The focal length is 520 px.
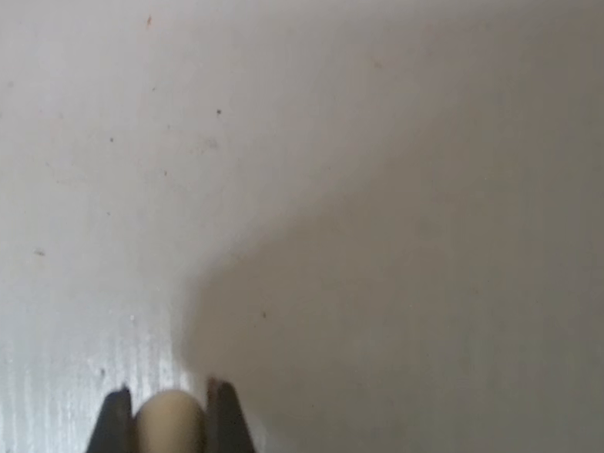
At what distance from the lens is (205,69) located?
10.2 cm

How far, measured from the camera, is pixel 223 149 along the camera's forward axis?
0.105 m

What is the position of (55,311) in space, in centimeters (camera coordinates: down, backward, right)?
(1.9, -11.3, -5.6)

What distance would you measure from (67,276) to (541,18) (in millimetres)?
104

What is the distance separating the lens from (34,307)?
114 mm

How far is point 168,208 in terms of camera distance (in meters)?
0.108

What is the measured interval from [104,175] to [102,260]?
0.018 meters

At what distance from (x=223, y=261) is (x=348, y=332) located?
0.088ft

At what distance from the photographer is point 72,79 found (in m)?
0.104

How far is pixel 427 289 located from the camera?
0.108 meters

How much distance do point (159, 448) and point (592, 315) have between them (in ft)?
0.250

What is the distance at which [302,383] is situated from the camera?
11.4 cm

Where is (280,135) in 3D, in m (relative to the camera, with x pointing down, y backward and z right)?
(-0.017, -0.104, -0.005)

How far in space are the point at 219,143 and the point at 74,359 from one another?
2.26 inches

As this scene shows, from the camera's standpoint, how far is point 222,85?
0.337 ft

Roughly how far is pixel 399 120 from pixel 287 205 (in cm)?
2.5

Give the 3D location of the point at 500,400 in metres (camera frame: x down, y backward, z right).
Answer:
(0.027, -0.110, 0.032)

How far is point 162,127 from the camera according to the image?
105mm
